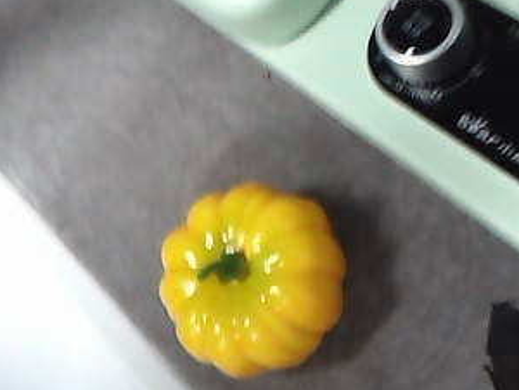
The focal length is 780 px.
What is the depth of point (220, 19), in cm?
34.3
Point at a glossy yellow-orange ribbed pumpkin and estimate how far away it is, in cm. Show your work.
Position in the image: (253, 279)
Endpoints: (226, 190), (280, 370)
Apparent size = √((280 − 226)² + (370 − 190)²) = 188 px
Physical size ≈ 7.8 cm
Distance = focal length × physical size ÷ apparent size = 780 × 7.8 ÷ 188 = 32.4 cm
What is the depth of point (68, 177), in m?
0.451
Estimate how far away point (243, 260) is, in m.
0.322
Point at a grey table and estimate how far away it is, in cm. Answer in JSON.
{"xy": [97, 130], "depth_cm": 45.1}
